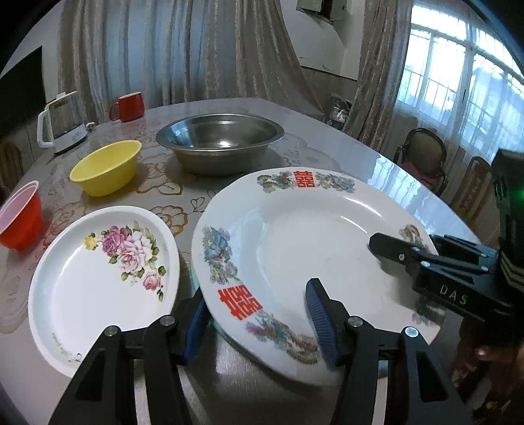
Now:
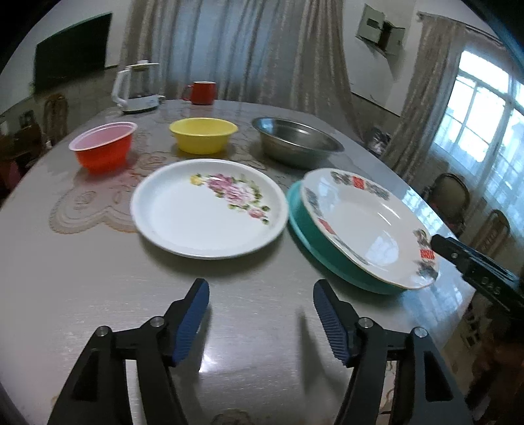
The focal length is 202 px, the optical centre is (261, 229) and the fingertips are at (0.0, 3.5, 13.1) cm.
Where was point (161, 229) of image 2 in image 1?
[60, 325]
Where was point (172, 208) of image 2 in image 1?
[68, 292]
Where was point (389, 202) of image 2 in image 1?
[355, 194]
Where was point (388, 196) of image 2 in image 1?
[352, 185]
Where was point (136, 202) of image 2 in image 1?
[33, 299]
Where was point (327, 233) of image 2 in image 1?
[232, 321]
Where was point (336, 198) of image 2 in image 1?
[267, 218]
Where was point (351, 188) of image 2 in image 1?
[294, 192]
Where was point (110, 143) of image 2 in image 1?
[18, 215]
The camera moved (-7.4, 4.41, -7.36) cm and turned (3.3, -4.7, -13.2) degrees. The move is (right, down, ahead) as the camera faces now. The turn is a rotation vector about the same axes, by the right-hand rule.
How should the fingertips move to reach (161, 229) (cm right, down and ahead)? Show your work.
In image 1: (60, 325)
Lens distortion: too large to triangulate
Depth ≈ 16.5 cm
Right of the camera ≈ -9.0 cm
Down from the camera ≈ 0.0 cm
From the fingertips = (right, down, depth) − fingertips = (-9.0, 0.0, 16.5) − (0.0, 3.5, 13.1) = (-9.0, -3.5, 3.4) cm
If I closed now, would that point be between the fingertips? no
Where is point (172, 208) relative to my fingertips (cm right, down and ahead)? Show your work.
In image 1: (68, 292)
Lens distortion: too large to triangulate
Depth ≈ 18.8 cm
Right of the camera ≈ -9.0 cm
Down from the camera ≈ -2.1 cm
From the fingertips = (right, down, depth) − fingertips = (-9.0, -2.1, 18.8) − (0.0, 3.5, 13.1) = (-9.0, -5.6, 5.7) cm
If I closed now, would that point be between the fingertips? no
